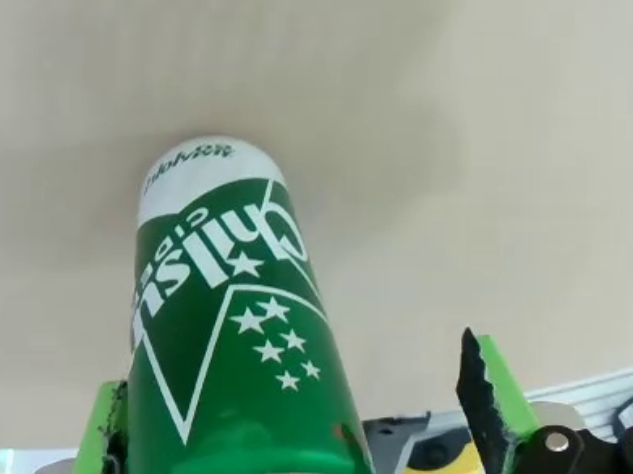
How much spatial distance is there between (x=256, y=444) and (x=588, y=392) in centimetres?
57.0

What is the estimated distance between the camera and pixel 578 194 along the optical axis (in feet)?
0.79

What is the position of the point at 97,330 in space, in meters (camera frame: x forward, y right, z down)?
(0.240, -0.095, 0.041)

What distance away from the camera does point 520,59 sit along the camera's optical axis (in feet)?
0.66

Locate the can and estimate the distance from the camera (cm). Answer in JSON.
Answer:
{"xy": [233, 366], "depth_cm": 11.4}

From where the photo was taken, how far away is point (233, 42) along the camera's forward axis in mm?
182

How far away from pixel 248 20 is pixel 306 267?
0.09 m

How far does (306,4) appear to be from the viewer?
0.588 ft

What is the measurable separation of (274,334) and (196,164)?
2.93 inches

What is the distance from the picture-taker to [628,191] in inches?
9.70

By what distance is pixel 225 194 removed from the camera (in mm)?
160

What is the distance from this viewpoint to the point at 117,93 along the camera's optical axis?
0.606 feet

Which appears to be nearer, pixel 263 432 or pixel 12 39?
pixel 263 432

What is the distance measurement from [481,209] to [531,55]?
0.221 ft

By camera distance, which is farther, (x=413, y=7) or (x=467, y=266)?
(x=467, y=266)

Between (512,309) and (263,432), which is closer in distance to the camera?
(263,432)

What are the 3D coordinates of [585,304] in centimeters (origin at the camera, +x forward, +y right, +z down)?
(28.4, 14.1, 3.5)

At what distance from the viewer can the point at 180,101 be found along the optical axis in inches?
7.51
